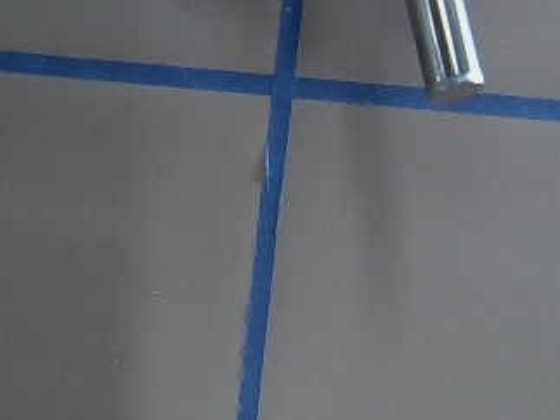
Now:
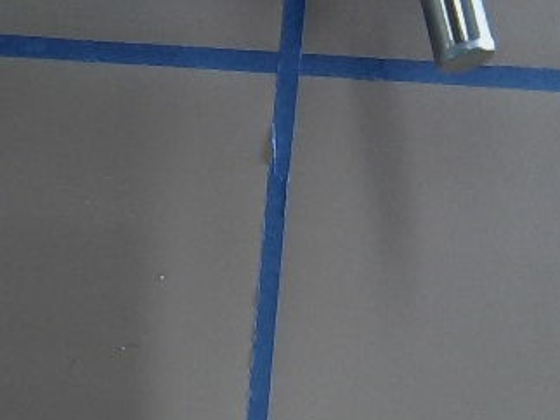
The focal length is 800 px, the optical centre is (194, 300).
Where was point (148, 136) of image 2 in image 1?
[144, 153]
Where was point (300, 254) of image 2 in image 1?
[291, 272]
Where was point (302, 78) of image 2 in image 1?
[296, 101]
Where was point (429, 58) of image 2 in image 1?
[420, 85]
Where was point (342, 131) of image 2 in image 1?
[334, 153]
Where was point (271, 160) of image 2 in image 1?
[264, 180]
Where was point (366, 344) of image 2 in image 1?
[354, 361]
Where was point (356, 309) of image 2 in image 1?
[344, 327]
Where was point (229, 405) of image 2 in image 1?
[219, 418]
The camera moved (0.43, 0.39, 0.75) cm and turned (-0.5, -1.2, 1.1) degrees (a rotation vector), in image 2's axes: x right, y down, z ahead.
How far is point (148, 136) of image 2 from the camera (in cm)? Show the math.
In image 1: (144, 153)
Lens distortion: small
Corrected for the turn = (144, 153) rotated by (0.5, 1.2, -1.1) degrees = (158, 147)
Disparity in y = 147 - 136 = 11 px
Pixels from centre = 147 - 300 = -153 px
Depth = (focal length * move down - pixels from centre * move ahead) / disparity = (800 * 0.39 - (-153) * 0.75) / 11 = (312 - (-114.75)) / 11 = 426.75 / 11 = 38.8 cm
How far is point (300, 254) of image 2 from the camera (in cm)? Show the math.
In image 1: (291, 272)
Lens distortion: small
Corrected for the turn = (291, 272) rotated by (0.5, 1.2, -1.1) degrees = (307, 263)
Disparity in y = 263 - 254 = 9 px, too small to triangulate
Estimated depth: about 38.2 cm
